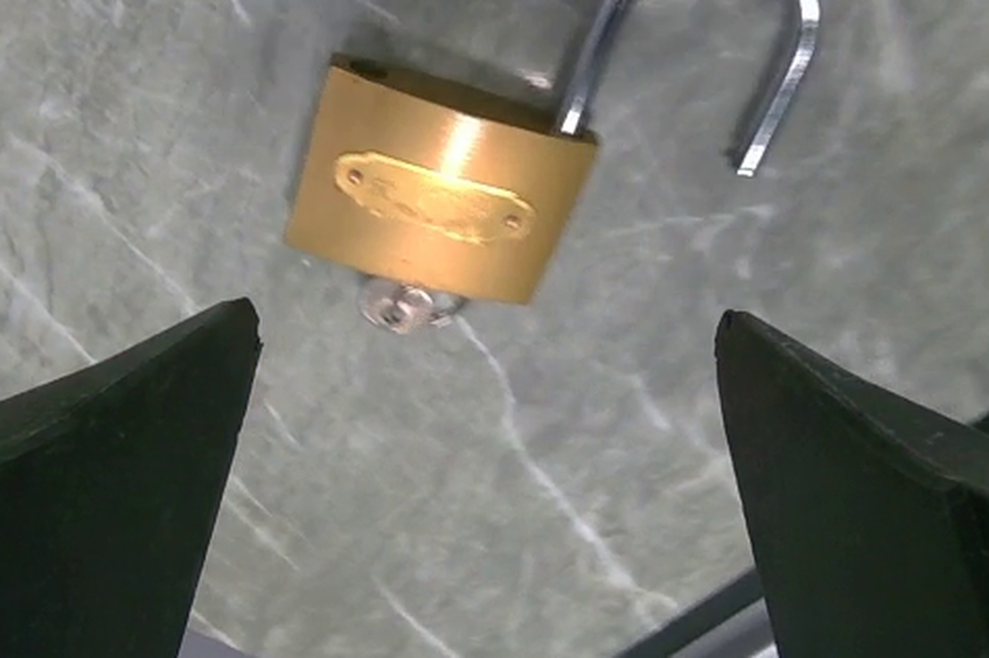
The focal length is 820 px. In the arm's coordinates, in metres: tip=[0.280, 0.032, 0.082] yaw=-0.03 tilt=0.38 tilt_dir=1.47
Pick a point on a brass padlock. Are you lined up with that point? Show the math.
Brass padlock: at (441, 185)
Going straight down, the gripper lands at: (490, 198)
Error right in the image ≈ -0.011 m
Error up in the image ≈ 0.004 m
Image right, in the arm's axes = (cos(yaw), sin(yaw)) = (cos(-0.03), sin(-0.03)) = (1.000, -0.030)
Image up, in the arm's axes = (-sin(yaw), cos(yaw)) = (0.030, 1.000)
Move = error right × image right + error up × image up = -0.011 × (1.000, -0.030) + 0.004 × (0.030, 1.000) = (-0.011, 0.004) m
Target = tip + move = (0.280, 0.032) + (-0.011, 0.004) = (0.269, 0.036) m
Length of the move = √((-0.011)² + 0.004²) = 0.012 m
Lined up (within 0.02 m)? 0.012 < 0.02, so yes
